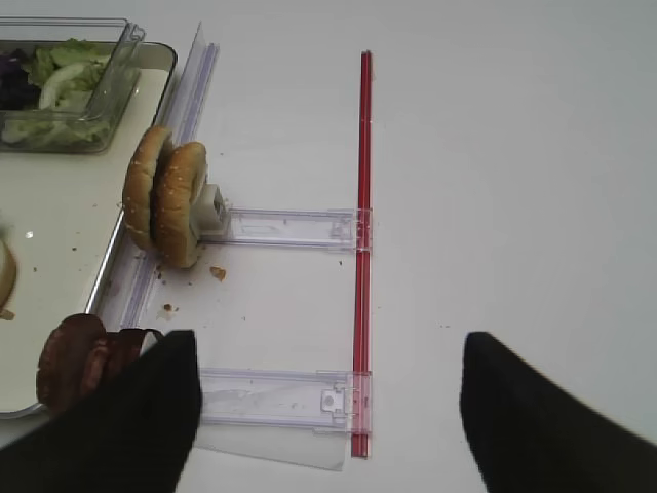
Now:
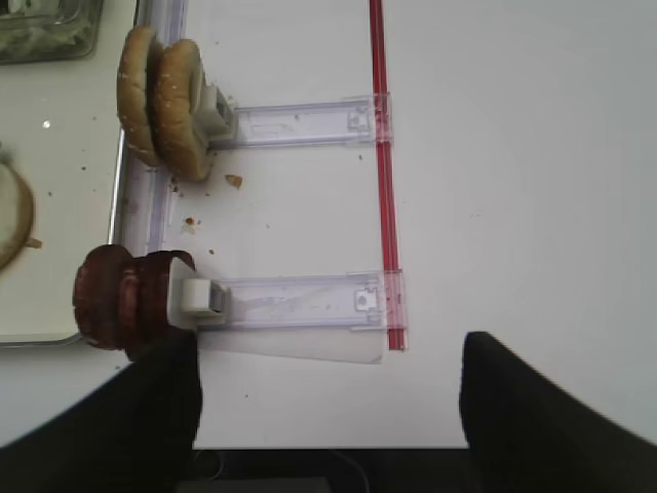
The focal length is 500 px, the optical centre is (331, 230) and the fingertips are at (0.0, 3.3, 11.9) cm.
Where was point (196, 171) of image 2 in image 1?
[184, 257]
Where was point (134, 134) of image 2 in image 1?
[134, 214]
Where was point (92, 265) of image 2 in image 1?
[67, 328]
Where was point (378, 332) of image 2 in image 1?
[342, 435]
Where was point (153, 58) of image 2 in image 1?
[164, 153]
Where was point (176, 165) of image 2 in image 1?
[165, 250]
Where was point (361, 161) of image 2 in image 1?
[341, 266]
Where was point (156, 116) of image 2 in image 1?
[158, 202]
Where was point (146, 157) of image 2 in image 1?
[140, 239]
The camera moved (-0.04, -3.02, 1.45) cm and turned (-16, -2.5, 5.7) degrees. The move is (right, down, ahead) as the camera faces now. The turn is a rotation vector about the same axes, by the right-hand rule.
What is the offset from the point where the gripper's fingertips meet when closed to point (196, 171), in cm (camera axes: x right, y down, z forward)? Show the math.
Match in image 1: (184, 257)
Lens distortion: small
With the camera's turn undone = (184, 257) rotated by (16, 2.5, -5.7) degrees = (201, 130)
Disparity in y = 130 - 171 = -41 px
Pixels from centre = 130 - 230 = -100 px
Depth = (focal length * move down - pixels from centre * move ahead) / disparity = (500 * (-3.02) - (-100) * 1.45) / (-41) = (-1510 - (-145)) / (-41) = -1365 / (-41) = 33.3 cm
Right of the camera = (x - centre x) * depth / focal length = (196 - 331) * 33.3 / 500 = -9.0 cm
Down from the camera = (y - centre y) * depth / focal length = (171 - 230) * 33.3 / 500 = -3.9 cm
Offset = (right, down, depth) - fingertips = (-9.0, -3.9, 33.3) - (0.0, 3.3, 11.9) = (-9.0, -7.2, 21.4) cm
Is that point where the fingertips would close? no
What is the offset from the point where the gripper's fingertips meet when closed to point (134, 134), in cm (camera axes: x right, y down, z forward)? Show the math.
Match in image 1: (134, 214)
Lens distortion: small
With the camera's turn undone = (134, 214) rotated by (16, 2.5, -5.7) degrees = (143, 91)
Disparity in y = 91 - 134 = -43 px
Pixels from centre = 91 - 230 = -139 px
Depth = (focal length * move down - pixels from centre * move ahead) / disparity = (500 * (-3.02) - (-139) * 1.45) / (-43) = (-1510 - (-201.55)) / (-43) = -1308.45 / (-43) = 30.4 cm
Right of the camera = (x - centre x) * depth / focal length = (134 - 331) * 30.4 / 500 = -12.0 cm
Down from the camera = (y - centre y) * depth / focal length = (134 - 230) * 30.4 / 500 = -5.8 cm
Offset = (right, down, depth) - fingertips = (-12.0, -5.8, 30.4) - (0.0, 3.3, 11.9) = (-12.0, -9.1, 18.5) cm
Is that point where the fingertips would close? no
